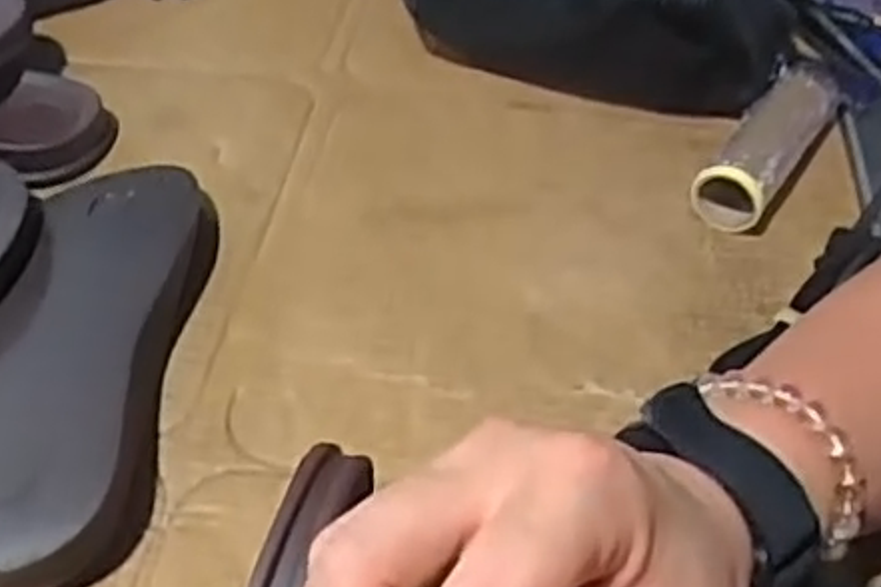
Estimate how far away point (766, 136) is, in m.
0.50
